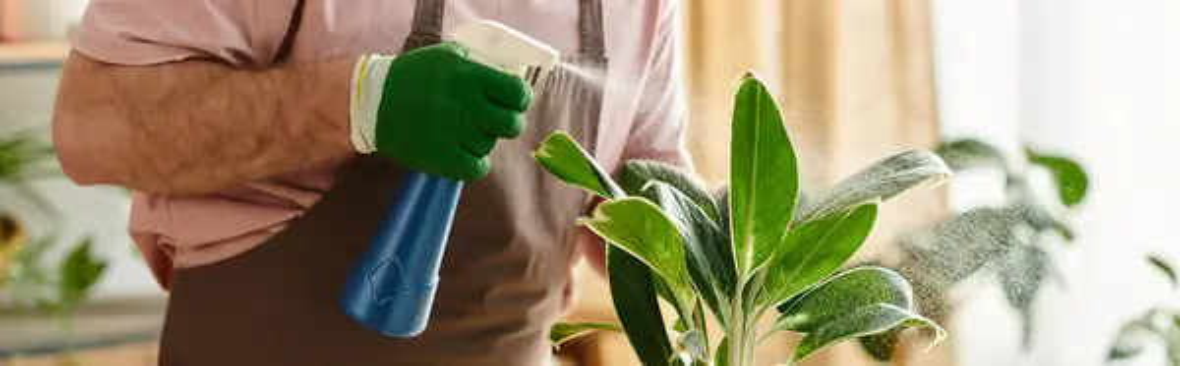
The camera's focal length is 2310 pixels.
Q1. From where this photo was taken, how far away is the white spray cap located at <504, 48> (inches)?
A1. 63.0

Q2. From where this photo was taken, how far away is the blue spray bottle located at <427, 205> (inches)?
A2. 66.7

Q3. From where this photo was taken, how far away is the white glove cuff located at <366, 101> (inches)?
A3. 64.3

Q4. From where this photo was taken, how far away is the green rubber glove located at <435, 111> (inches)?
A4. 62.9

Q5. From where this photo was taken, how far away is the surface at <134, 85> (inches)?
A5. 66.9

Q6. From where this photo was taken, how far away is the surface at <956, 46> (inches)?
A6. 88.6

